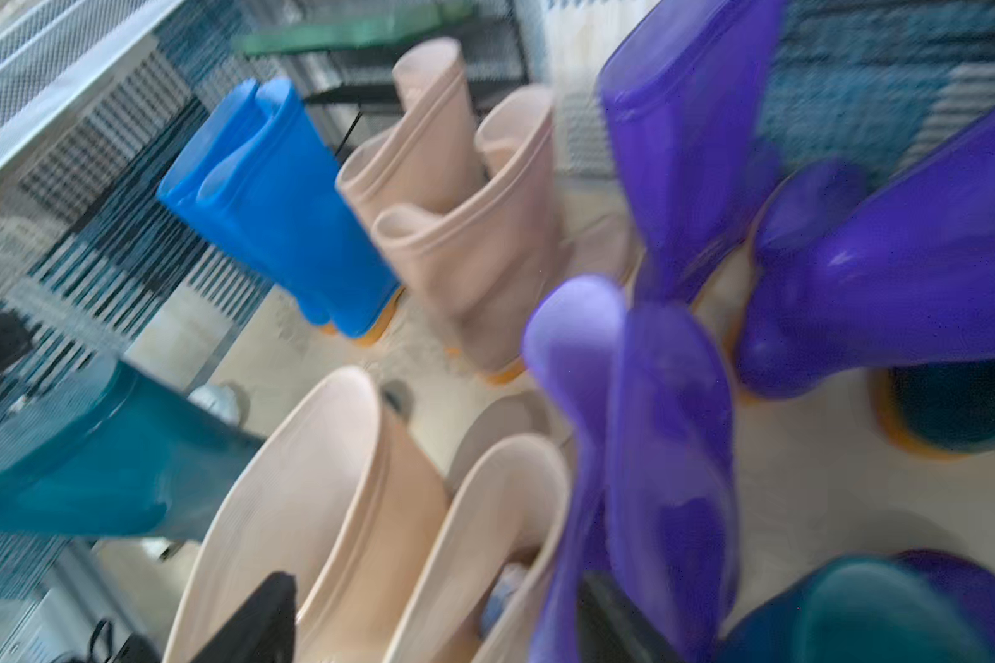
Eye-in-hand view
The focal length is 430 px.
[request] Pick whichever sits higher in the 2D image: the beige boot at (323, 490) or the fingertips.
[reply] The beige boot at (323, 490) is higher in the 2D image.
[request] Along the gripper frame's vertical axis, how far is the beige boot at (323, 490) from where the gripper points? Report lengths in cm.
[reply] For the arm to point straight at the beige boot at (323, 490), its up/down shift in the end effector's frame is 8.5 cm down.
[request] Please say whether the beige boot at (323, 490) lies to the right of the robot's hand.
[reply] No
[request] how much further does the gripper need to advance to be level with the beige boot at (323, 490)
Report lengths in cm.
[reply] For the fingertips to be even with the beige boot at (323, 490), the arm must advance 12.5 cm.
